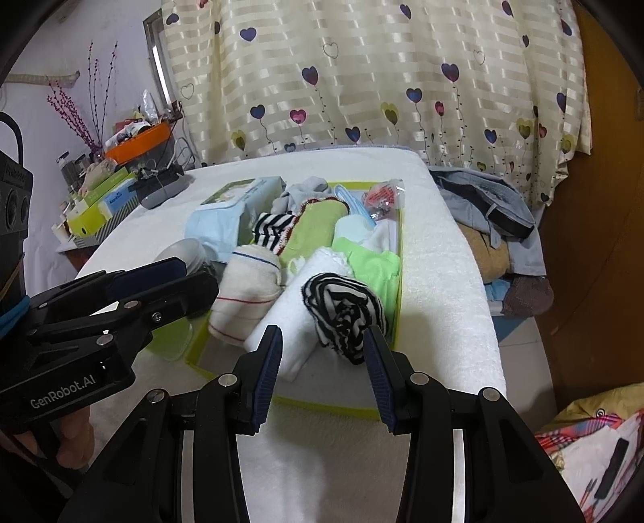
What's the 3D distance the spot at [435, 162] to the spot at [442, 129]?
0.116 m.
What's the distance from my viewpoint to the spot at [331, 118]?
0.657 m.
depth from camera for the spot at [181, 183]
0.542 m.
